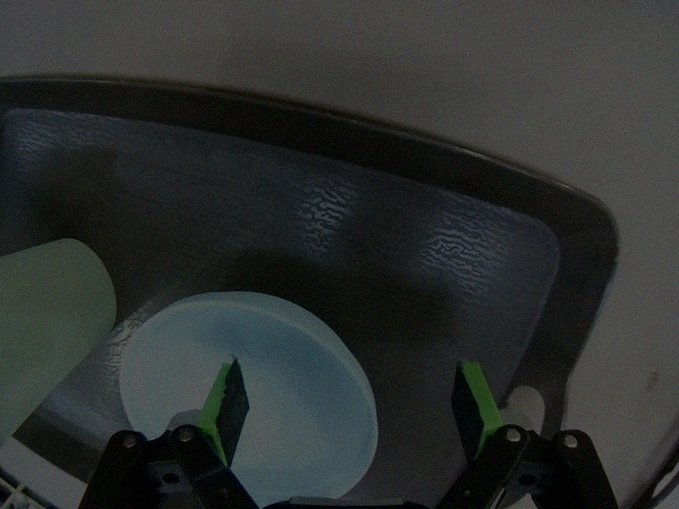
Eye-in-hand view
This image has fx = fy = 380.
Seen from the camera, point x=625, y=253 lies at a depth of 17.0 cm.
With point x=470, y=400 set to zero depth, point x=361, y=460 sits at 3.3 cm.
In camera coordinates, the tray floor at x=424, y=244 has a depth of 17.4 cm.
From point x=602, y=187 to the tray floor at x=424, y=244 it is 10.0 cm.
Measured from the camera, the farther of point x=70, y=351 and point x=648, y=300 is point x=648, y=300.
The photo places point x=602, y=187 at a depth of 16.2 cm.
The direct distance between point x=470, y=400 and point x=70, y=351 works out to 17.4 cm.
